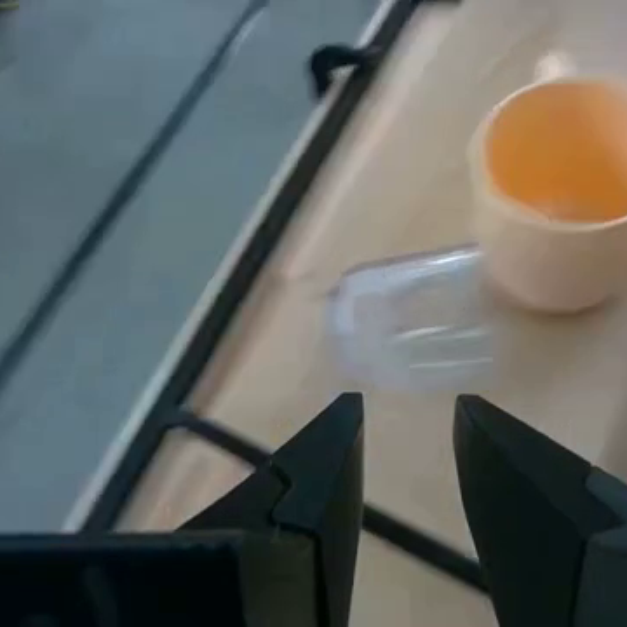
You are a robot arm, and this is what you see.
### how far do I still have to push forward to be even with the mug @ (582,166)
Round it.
20 cm

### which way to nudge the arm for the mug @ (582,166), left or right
right

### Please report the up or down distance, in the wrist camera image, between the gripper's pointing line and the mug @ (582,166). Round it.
up by 3 cm

